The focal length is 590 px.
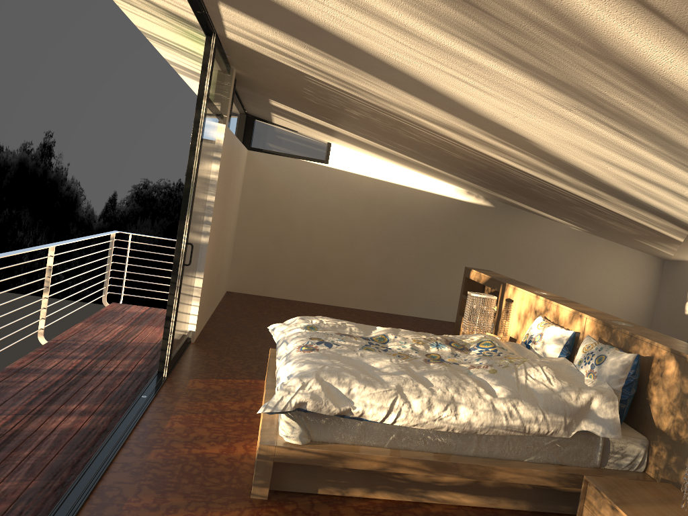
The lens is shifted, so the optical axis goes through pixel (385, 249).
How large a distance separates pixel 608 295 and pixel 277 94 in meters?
6.10

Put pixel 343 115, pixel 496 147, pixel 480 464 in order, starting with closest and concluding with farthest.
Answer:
pixel 480 464
pixel 496 147
pixel 343 115

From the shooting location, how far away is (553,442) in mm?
3151

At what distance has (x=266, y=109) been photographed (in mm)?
7128

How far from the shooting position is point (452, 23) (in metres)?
2.56

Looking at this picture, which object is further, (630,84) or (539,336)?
(539,336)

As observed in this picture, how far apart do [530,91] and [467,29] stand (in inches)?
27.9

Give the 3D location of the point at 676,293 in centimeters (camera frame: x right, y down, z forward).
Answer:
(439, 67, 894)

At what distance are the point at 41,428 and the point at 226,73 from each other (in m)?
3.12

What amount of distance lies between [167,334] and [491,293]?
11.8ft

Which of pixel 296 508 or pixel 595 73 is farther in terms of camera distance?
pixel 296 508

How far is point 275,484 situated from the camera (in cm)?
292

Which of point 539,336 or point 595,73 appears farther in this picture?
point 539,336

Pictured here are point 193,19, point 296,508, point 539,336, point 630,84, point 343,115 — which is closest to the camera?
point 630,84

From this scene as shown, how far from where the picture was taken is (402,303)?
28.6 ft

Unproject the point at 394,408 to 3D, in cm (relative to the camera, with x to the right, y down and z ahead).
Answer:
(4, 80, 296)

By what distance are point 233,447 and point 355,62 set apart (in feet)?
7.88

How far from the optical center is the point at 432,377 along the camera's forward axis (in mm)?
3239

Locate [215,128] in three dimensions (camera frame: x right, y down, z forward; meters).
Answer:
(-1.39, -0.99, 4.86)

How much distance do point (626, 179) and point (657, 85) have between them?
6.85ft

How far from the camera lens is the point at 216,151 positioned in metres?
5.12

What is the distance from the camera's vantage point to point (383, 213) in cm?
855

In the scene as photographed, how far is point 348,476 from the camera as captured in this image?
2976 mm
